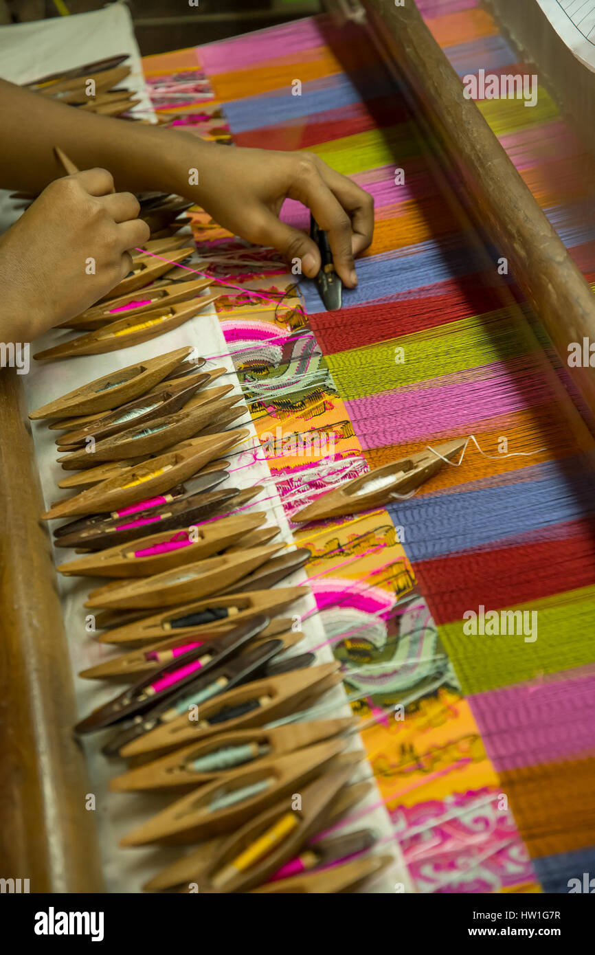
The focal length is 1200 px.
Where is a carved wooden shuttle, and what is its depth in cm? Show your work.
Position in the image: (115, 388)
Edge pixels: (32, 418), (203, 359)
Span in pixels = sqrt((203 - 32)^2 + (418 - 359)^2) = 181 px
Real span ≈ 12.5 cm
Distance = focal length * real span / span in pixels = 1200 * 12.5 / 181 = 82.9 cm
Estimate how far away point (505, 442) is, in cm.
81.6
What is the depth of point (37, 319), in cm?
82.4
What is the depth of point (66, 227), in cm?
84.3
